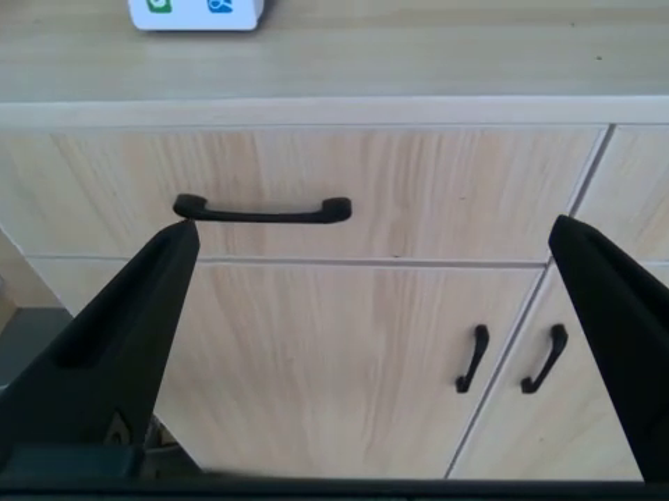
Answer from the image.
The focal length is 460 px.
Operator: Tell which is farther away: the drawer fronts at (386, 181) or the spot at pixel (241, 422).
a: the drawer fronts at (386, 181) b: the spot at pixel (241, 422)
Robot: b
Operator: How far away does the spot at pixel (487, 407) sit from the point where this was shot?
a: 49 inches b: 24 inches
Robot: b
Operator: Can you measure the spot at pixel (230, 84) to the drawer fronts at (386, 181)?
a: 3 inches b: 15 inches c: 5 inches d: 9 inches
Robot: c
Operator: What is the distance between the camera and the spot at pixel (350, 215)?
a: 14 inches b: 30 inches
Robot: a
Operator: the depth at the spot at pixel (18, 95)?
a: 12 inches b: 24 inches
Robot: a
